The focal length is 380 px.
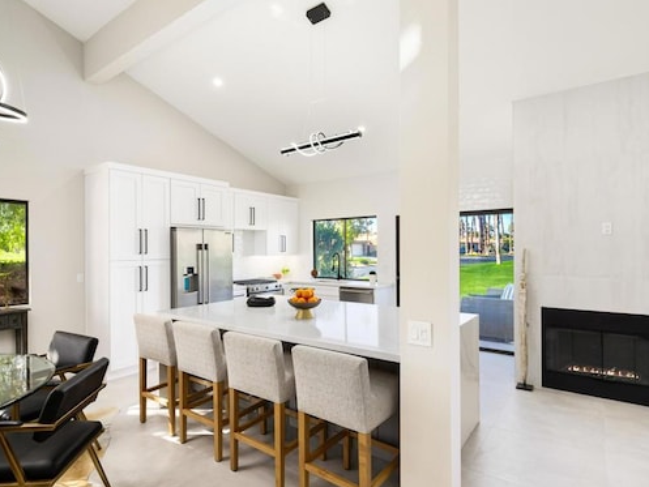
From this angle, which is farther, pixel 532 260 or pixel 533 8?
pixel 532 260

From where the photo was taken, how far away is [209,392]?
3133 mm

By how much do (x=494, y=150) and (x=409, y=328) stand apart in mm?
4326

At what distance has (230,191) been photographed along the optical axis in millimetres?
6147

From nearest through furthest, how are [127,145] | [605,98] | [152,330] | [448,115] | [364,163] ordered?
[448,115]
[152,330]
[605,98]
[127,145]
[364,163]

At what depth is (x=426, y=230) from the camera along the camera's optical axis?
6.29ft

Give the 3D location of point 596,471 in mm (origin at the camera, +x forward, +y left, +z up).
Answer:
(2539, -1775, -1501)

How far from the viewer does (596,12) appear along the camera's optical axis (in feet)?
10.1

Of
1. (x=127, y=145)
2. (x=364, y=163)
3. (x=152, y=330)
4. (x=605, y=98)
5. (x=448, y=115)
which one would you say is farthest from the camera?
(x=364, y=163)

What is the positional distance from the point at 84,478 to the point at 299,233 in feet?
18.5

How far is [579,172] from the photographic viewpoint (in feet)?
12.9

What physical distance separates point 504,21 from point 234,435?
12.9ft

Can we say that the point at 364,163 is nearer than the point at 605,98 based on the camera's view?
No

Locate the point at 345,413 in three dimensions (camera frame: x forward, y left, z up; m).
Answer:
(1.98, -0.11, -0.90)

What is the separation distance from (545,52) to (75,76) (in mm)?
5317

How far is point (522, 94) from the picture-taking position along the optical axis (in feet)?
13.6

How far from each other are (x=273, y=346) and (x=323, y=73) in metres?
3.51

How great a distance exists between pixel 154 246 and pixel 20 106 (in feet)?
7.05

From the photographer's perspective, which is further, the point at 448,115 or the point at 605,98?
the point at 605,98

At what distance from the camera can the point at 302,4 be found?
371 cm

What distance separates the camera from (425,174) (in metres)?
1.92

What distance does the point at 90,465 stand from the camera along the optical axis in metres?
2.52

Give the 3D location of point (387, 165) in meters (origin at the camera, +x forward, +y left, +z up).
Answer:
(6.27, -1.02, 1.29)
